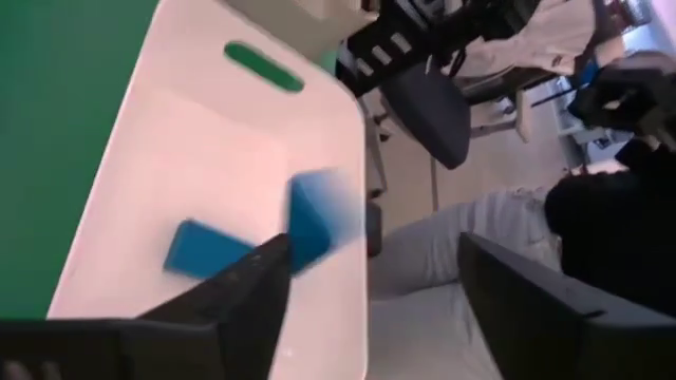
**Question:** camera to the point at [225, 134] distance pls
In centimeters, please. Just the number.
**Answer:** 23.6

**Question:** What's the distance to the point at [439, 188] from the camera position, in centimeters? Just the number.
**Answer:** 196.6

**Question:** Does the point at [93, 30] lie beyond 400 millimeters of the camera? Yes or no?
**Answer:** no

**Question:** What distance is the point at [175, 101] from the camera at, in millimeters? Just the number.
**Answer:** 217

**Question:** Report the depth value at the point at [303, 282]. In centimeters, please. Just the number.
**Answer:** 22.5

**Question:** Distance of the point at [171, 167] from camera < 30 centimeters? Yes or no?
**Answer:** yes

